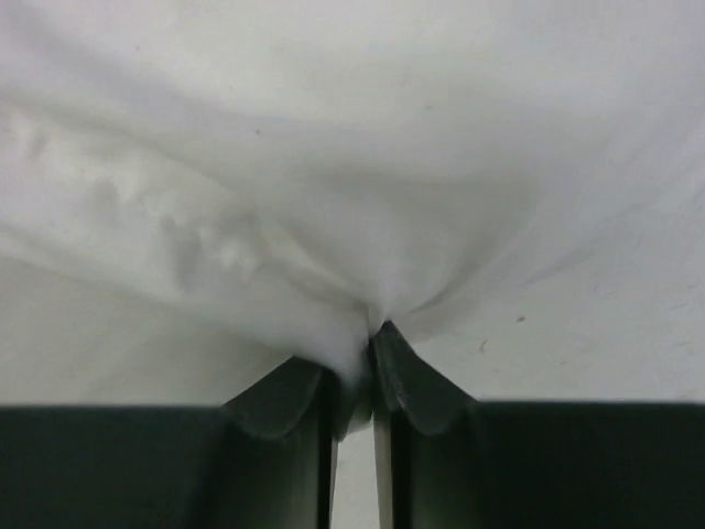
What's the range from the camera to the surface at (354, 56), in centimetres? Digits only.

26.2

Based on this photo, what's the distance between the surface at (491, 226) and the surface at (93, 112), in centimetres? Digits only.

22.5

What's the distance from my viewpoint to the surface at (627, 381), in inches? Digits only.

12.2

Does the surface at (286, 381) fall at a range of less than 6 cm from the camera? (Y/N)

N

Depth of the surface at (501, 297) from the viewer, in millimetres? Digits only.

293

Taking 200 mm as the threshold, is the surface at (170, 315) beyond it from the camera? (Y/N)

Y

